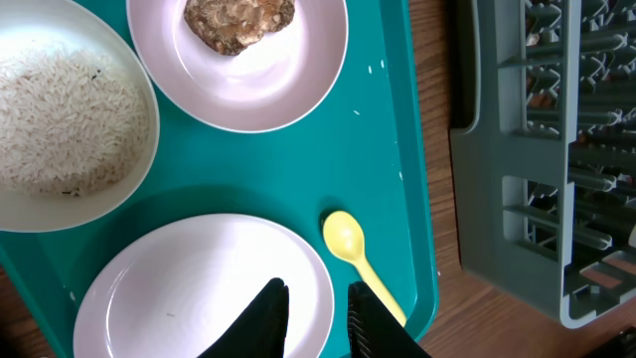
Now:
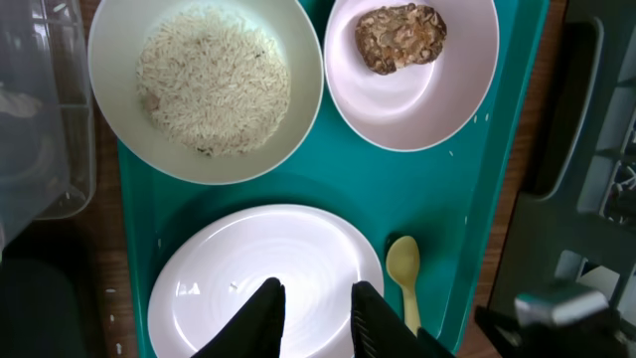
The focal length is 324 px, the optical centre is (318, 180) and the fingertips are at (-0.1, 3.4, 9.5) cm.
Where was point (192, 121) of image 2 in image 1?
[41, 167]
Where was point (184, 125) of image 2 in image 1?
[34, 173]
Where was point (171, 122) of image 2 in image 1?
[19, 174]
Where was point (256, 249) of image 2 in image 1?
[178, 271]
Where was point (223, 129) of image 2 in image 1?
[78, 165]
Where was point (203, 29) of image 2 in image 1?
[19, 66]
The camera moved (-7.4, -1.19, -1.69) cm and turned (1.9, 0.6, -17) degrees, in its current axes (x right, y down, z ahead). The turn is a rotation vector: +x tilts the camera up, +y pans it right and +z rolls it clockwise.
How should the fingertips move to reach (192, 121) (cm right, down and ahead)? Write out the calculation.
Same point in image 1: (41, 167)
Lens distortion: small
Without the rotation = (41, 167) rotated by (-1.9, -0.6, 17) degrees = (51, 96)
Parallax in x = 51 - 192 = -141 px
Pixels from centre = 51 - 318 = -267 px
Depth = (focal length * move right - pixels from centre * move ahead) / parallax = (324 * (-7.4) - (-267) * (-1.69)) / (-141) = (-2397.6 - 451.23) / (-141) = -2848.83 / (-141) = 20.2 cm
Right of the camera = (x - centre x) * depth / focal length = (192 - 318) * 20.2 / 324 = -7.9 cm
Down from the camera = (y - centre y) * depth / focal length = (121 - 180) * 20.2 / 324 = -3.7 cm
Offset = (right, down, depth) - fingertips = (-7.9, -3.7, 20.2) - (-0.1, 3.4, 9.5) = (-7.8, -7.1, 10.7) cm
Would closing now pinch that exact spot? no
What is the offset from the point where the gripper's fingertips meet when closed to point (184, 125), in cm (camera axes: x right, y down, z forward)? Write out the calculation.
Same point in image 1: (34, 173)
Lens distortion: small
Without the rotation = (34, 173) rotated by (-1.9, -0.6, 17) degrees = (42, 100)
Parallax in x = 42 - 184 = -142 px
Pixels from centre = 42 - 318 = -276 px
Depth = (focal length * move right - pixels from centre * move ahead) / parallax = (324 * (-7.4) - (-276) * (-1.69)) / (-142) = (-2397.6 - 466.44) / (-142) = -2864.04 / (-142) = 20.2 cm
Right of the camera = (x - centre x) * depth / focal length = (184 - 318) * 20.2 / 324 = -8.4 cm
Down from the camera = (y - centre y) * depth / focal length = (125 - 180) * 20.2 / 324 = -3.4 cm
Offset = (right, down, depth) - fingertips = (-8.4, -3.4, 20.2) - (-0.1, 3.4, 9.5) = (-8.3, -6.8, 10.7) cm
Would closing now pinch that exact spot? no
